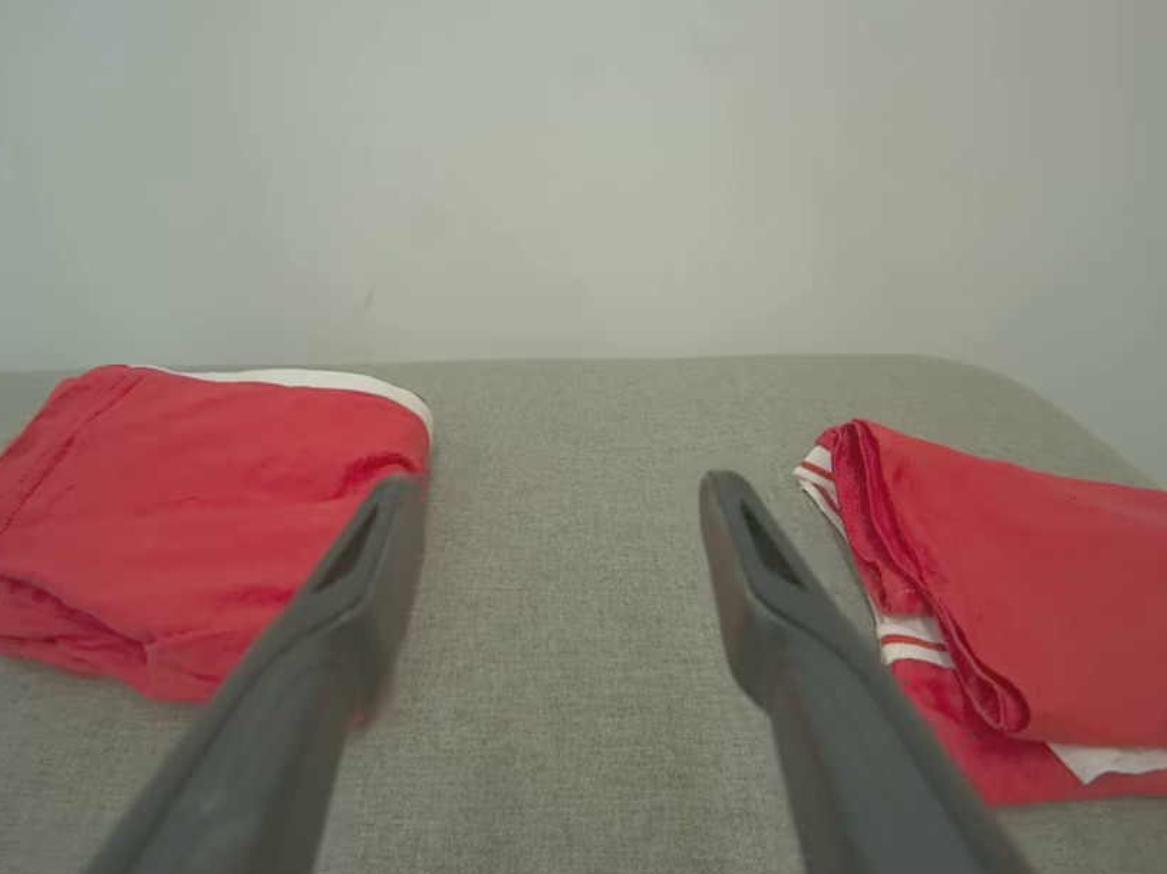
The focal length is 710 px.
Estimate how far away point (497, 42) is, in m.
0.54
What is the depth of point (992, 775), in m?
0.21
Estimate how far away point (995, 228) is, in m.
0.60
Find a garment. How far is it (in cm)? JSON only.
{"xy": [152, 517], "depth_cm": 25.7}
